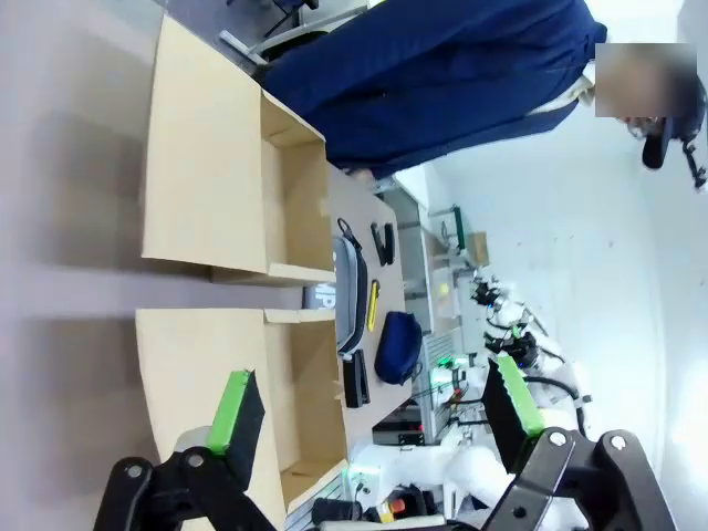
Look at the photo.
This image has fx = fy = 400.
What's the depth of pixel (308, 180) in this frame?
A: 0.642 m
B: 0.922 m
A
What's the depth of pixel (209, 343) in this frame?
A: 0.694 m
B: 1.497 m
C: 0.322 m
C
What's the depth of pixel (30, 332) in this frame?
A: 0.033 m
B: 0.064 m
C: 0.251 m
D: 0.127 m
C
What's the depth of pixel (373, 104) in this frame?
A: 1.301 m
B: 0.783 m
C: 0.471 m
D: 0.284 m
B
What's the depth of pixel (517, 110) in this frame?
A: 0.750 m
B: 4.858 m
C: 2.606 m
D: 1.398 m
A
